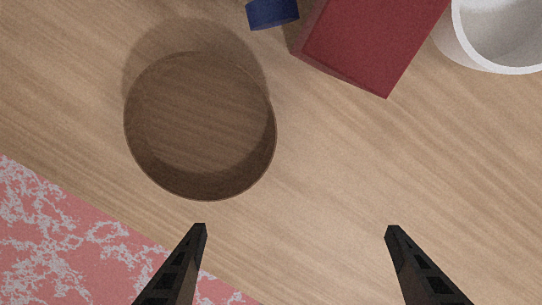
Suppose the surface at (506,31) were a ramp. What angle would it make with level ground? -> 0°
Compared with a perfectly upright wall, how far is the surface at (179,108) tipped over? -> 90°
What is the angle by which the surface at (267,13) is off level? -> 11°
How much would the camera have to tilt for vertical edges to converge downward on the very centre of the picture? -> 19°
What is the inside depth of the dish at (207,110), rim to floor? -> 0.02 m
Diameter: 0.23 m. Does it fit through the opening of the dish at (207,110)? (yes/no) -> No
